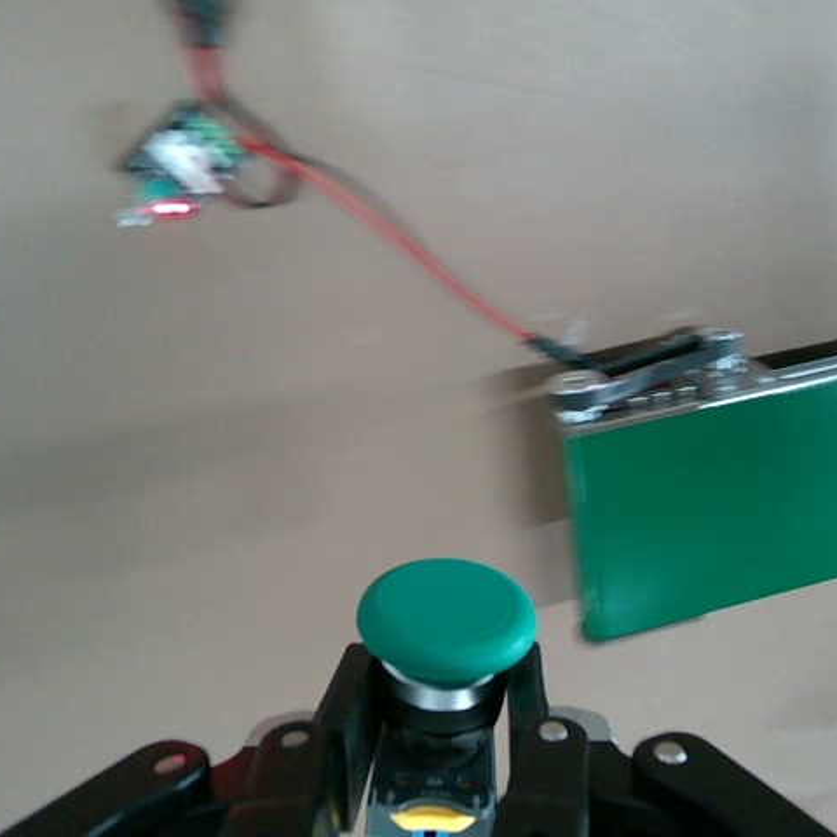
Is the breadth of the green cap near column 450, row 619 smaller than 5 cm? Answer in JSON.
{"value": true}
